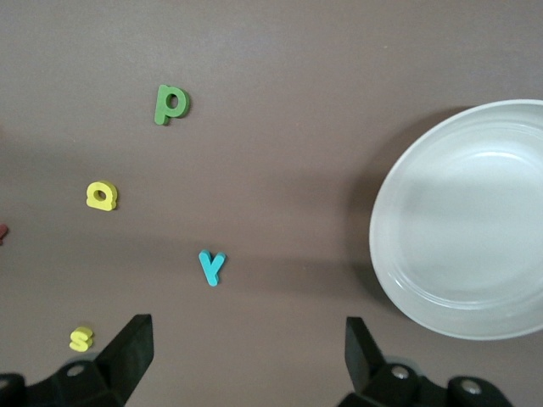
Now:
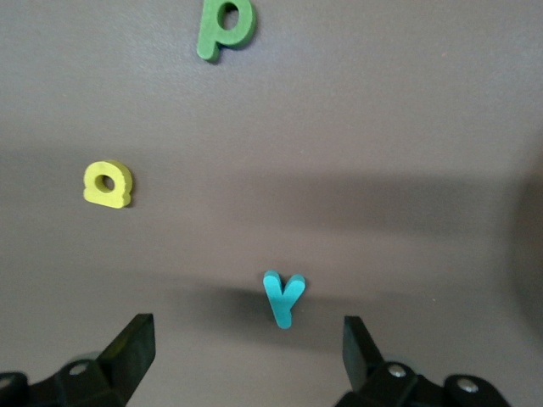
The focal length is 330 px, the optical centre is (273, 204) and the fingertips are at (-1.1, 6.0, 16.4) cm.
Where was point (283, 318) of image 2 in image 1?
[212, 279]
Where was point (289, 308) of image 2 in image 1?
[216, 272]
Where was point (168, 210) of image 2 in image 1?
[140, 212]
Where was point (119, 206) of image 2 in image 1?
[108, 209]
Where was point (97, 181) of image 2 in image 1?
[94, 193]
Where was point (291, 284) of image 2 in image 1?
[217, 257]
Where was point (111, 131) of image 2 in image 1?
[103, 162]
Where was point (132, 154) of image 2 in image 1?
[116, 177]
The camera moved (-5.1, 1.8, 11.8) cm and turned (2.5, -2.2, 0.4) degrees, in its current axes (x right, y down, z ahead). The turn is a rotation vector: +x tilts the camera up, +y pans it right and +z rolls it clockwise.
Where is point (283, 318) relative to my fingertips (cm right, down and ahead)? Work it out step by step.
Same point in image 1: (212, 279)
Lens distortion: small
Without the rotation = (212, 279) rotated by (-2.5, 2.2, -0.4) degrees = (225, 294)
Disparity in x = 225 - 283 = -58 px
Pixels from centre = 225 - 273 = -48 px
Depth = (focal length * move right - pixels from centre * move ahead) / disparity = (330 * (-5.1) - (-48) * 11.8) / (-58) = (-1683 - (-566.4)) / (-58) = -1116.6 / (-58) = 19.3 cm
Right of the camera = (x - centre x) * depth / focal length = (283 - 273) * 19.3 / 330 = 0.6 cm
Down from the camera = (y - centre y) * depth / focal length = (318 - 204) * 19.3 / 330 = 6.7 cm
Offset = (right, down, depth) - fingertips = (0.6, 6.7, 19.3) - (-1.1, 6.0, 16.4) = (1.7, 0.7, 2.9) cm
Would the fingertips close on that exact spot? no
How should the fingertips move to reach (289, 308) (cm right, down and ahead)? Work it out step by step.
Same point in image 1: (216, 272)
Lens distortion: small
Without the rotation = (216, 272) rotated by (-2.5, 2.2, -0.4) degrees = (229, 287)
Disparity in x = 229 - 289 = -60 px
Pixels from centre = 229 - 273 = -44 px
Depth = (focal length * move right - pixels from centre * move ahead) / disparity = (330 * (-5.1) - (-44) * 11.8) / (-60) = (-1683 - (-519.2)) / (-60) = -1163.8 / (-60) = 19.4 cm
Right of the camera = (x - centre x) * depth / focal length = (289 - 273) * 19.4 / 330 = 0.9 cm
Down from the camera = (y - centre y) * depth / focal length = (308 - 204) * 19.4 / 330 = 6.1 cm
Offset = (right, down, depth) - fingertips = (0.9, 6.1, 19.4) - (-1.1, 6.0, 16.4) = (2.0, 0.1, 3.0) cm
Would the fingertips close on that exact spot? no
